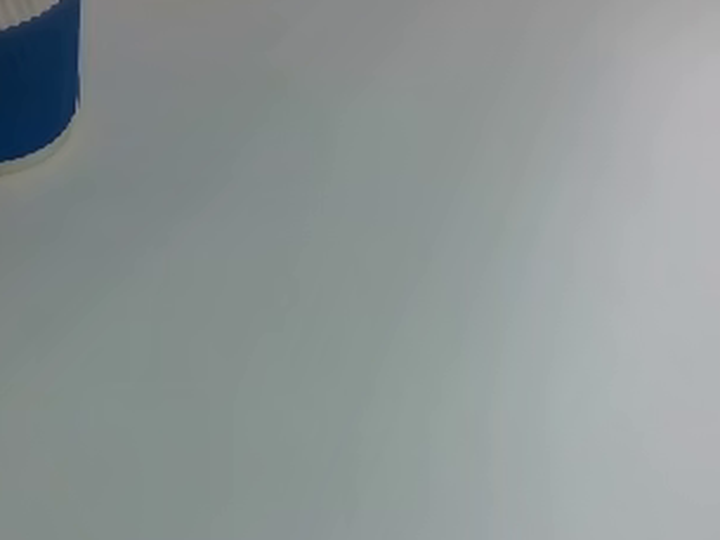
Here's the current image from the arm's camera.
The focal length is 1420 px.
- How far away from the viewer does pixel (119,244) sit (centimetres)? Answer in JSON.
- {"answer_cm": 44.2}
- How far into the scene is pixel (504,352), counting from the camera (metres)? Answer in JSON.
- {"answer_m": 0.424}
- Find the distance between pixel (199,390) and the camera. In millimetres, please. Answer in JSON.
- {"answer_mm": 406}
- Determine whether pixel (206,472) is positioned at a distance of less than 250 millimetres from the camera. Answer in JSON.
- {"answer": false}
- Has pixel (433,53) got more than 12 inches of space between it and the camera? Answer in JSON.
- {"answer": true}
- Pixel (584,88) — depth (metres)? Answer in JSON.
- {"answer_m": 0.506}
